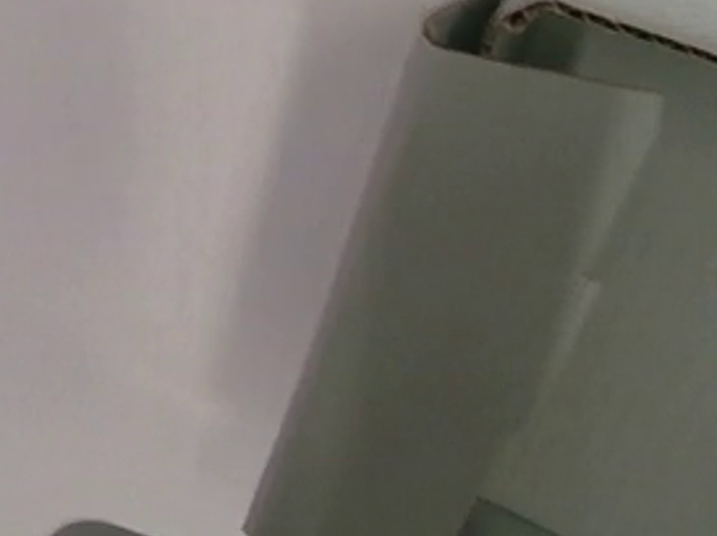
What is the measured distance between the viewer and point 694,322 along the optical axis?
19.8 centimetres

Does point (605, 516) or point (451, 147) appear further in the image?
point (605, 516)

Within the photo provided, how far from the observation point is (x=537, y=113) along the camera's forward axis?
144 millimetres

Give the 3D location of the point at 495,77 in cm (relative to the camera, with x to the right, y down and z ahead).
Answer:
(1.8, -2.6, 14.1)

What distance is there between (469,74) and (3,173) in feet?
0.439

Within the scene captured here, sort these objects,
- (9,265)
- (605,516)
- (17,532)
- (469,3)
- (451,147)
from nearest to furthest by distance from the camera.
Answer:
(451,147) → (469,3) → (605,516) → (9,265) → (17,532)

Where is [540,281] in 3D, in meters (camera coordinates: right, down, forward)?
(0.026, 0.002, 0.158)

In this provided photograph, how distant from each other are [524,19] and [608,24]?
0.014 meters

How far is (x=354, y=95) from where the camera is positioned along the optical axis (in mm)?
201

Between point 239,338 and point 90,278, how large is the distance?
3.9cm

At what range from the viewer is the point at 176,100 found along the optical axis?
0.212 meters

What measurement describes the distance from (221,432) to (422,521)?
7.3 centimetres

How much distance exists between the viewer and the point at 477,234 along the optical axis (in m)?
0.153

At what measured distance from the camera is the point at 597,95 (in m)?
0.143

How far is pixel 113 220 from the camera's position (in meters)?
0.227

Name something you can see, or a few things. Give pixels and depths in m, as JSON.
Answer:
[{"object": "paper box", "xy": [459, 288], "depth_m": 0.157}]

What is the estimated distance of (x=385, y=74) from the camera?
0.197 metres

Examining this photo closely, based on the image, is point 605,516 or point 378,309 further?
point 605,516
